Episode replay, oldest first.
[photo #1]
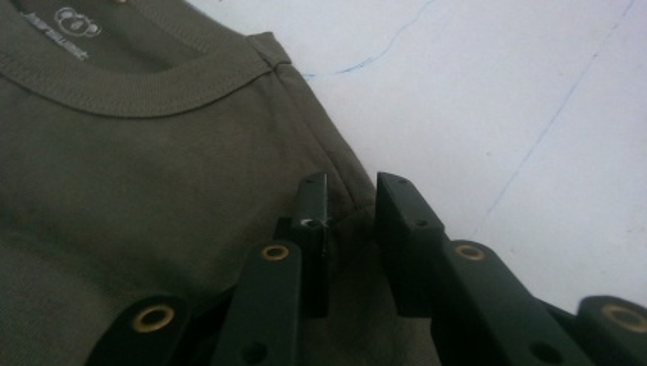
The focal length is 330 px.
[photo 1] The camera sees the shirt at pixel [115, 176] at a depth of 10.0 centimetres.
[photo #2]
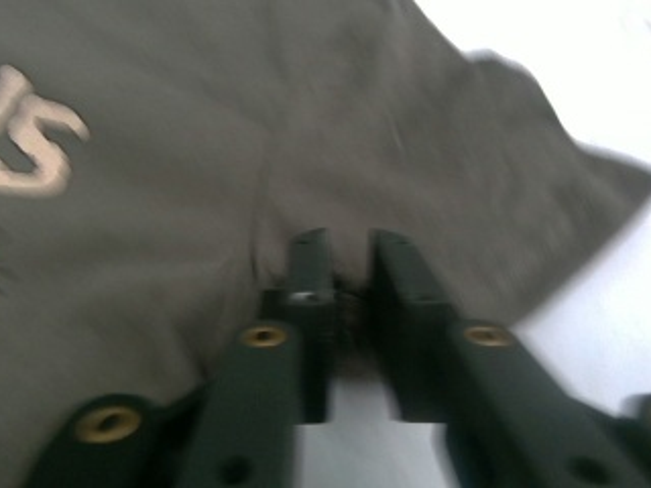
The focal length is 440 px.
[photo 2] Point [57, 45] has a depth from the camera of 16.1 centimetres.
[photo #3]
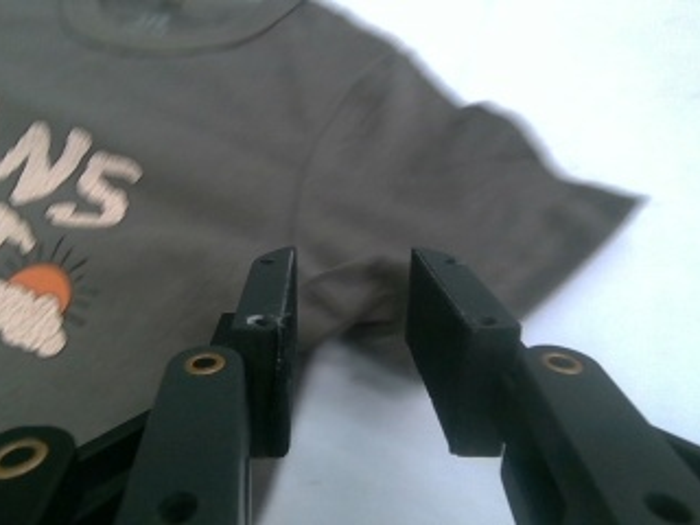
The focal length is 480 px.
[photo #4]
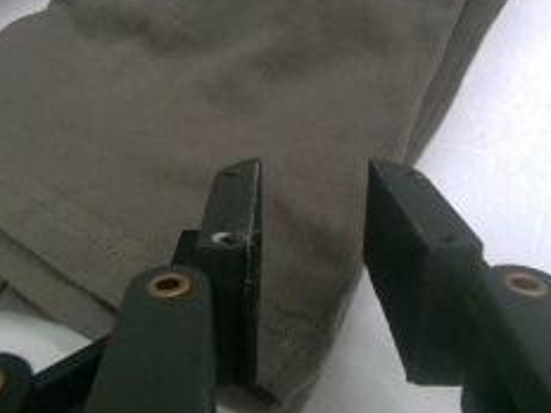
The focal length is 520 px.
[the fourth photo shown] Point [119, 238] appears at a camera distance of 12.8 centimetres.
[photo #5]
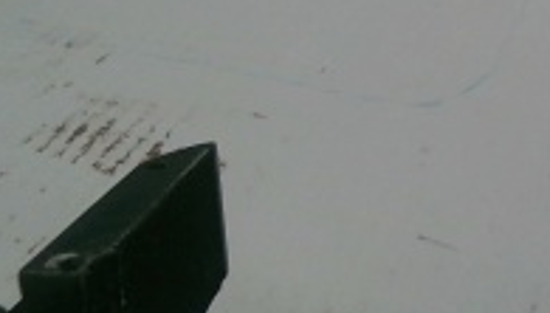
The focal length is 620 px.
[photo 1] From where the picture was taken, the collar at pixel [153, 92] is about 11.6 centimetres away.
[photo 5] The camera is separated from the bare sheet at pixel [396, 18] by 30.9 centimetres.
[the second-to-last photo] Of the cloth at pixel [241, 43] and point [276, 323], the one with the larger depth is the cloth at pixel [241, 43].
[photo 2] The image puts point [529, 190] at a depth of 12.4 centimetres.
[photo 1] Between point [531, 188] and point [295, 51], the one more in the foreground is point [531, 188].
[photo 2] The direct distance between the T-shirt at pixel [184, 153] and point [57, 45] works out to 8.4 centimetres.
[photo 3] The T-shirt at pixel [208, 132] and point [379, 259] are 9.9 centimetres apart.
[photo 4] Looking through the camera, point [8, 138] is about 16.4 centimetres away.
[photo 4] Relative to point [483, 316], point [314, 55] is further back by 9.0 centimetres.
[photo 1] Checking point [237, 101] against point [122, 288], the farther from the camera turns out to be point [237, 101].
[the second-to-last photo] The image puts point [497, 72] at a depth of 16.4 centimetres.
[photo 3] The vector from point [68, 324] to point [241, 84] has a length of 13.1 centimetres.
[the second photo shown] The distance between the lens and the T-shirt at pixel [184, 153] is 12.7 centimetres.
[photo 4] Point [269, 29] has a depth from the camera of 16.3 centimetres.
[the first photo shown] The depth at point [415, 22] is 15.0 centimetres.
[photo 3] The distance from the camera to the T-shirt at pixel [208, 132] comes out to 19.6 centimetres.
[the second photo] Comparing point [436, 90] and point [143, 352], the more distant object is point [436, 90].
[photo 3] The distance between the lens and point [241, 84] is 21.6 centimetres.
